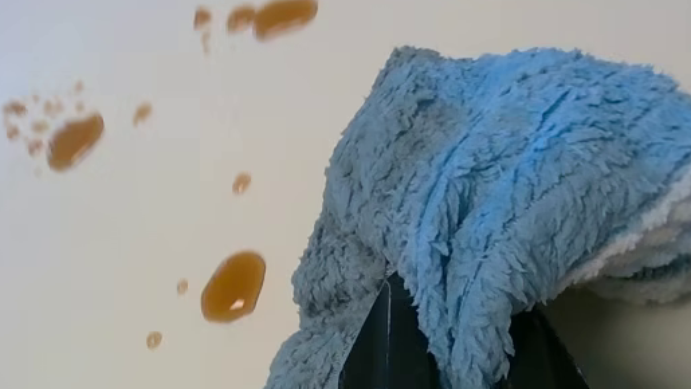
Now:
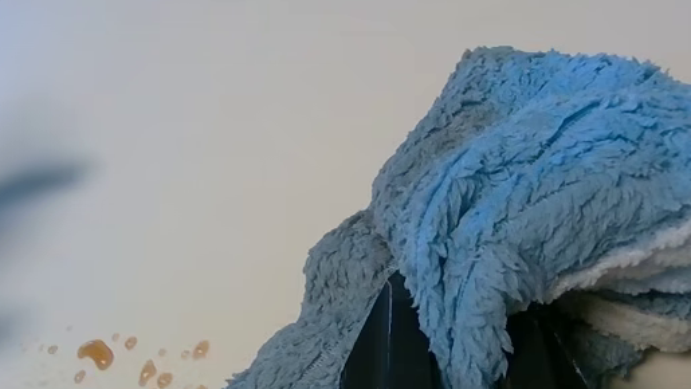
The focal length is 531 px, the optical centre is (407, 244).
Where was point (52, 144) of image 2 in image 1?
out of view
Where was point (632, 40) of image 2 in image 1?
out of view
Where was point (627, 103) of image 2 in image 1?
moved
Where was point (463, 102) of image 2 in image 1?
moved
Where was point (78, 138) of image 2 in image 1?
out of view
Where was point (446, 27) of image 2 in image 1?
out of view
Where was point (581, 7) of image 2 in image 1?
out of view
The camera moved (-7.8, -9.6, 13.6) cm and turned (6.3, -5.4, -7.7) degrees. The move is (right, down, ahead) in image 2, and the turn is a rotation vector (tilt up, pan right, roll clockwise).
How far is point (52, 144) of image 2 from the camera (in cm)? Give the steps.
Same point in image 1: out of view, so can't triangulate
Depth ≈ 30.6 cm
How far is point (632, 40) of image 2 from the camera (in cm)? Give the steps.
Same point in image 1: out of view, so can't triangulate
Depth ≈ 16.6 cm
